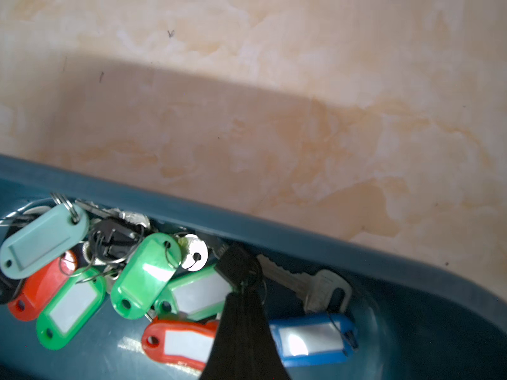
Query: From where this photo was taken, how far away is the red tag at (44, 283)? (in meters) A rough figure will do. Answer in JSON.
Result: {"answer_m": 0.12}
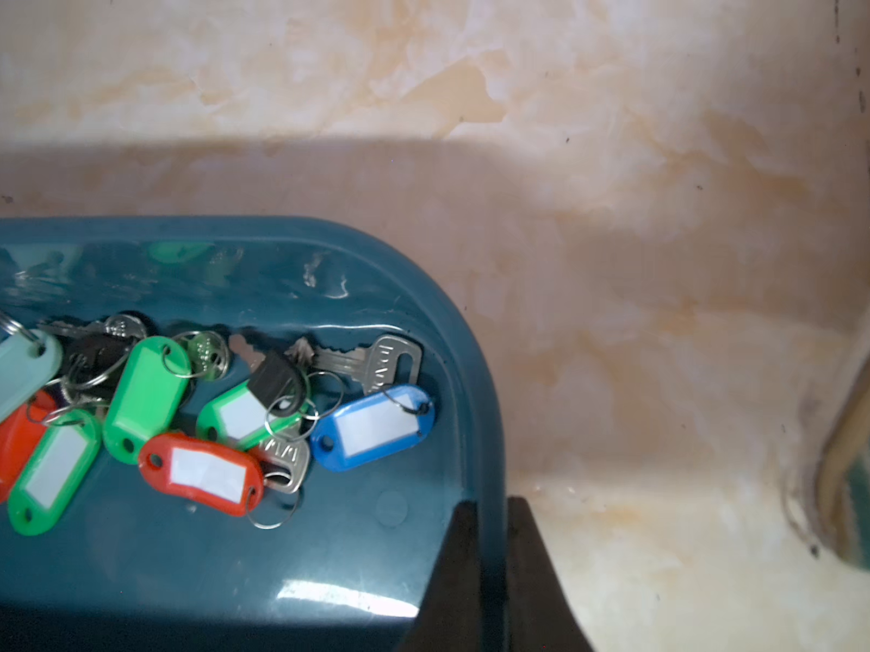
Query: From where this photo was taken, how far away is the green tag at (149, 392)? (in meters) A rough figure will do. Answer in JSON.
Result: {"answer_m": 0.14}
